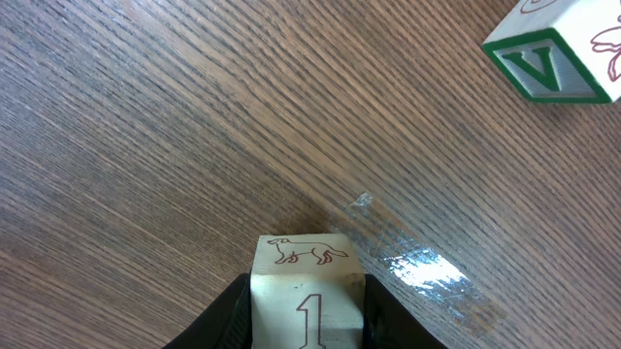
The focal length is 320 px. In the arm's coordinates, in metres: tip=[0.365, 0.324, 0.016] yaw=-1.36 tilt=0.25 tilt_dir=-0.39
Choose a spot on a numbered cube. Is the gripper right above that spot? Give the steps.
Numbered cube: at (307, 276)
Going straight down, the gripper lands at: (306, 288)
Error right in the image: about -0.002 m
Error up in the image: about 0.010 m
Image right, in the arm's axes = (cos(yaw), sin(yaw)) = (cos(-1.36), sin(-1.36)) = (0.209, -0.978)
Image up, in the arm's axes = (-sin(yaw), cos(yaw)) = (0.978, 0.209)
Move = error right * image right + error up * image up = -0.002 * (0.209, -0.978) + 0.010 * (0.978, 0.209) = (0.009, 0.004) m
Goal = tip + move = (0.365, 0.324) + (0.009, 0.004) = (0.374, 0.328) m
Distance to move = sqrt(0.009^2 + 0.004^2) = 0.010 m
Lined up (within 0.02 m)? 0.010 < 0.02, so yes
